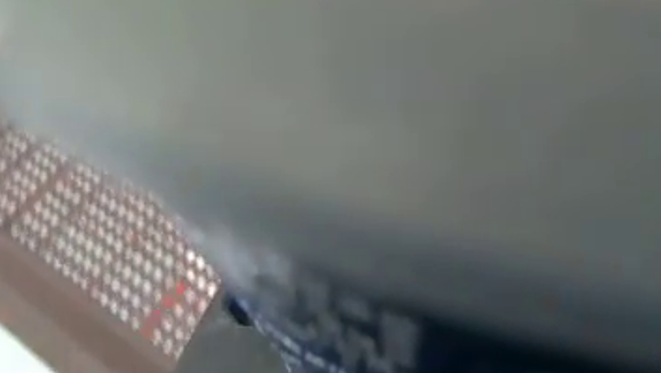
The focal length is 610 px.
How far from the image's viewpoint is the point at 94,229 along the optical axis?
45.5 cm

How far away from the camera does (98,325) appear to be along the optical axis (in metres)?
0.410

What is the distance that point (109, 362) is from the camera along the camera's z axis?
1.216 feet

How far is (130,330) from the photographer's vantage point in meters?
0.414

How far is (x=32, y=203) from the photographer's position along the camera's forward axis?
1.542 ft

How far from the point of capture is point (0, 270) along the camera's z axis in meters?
0.417

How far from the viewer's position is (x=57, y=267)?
44.7 cm
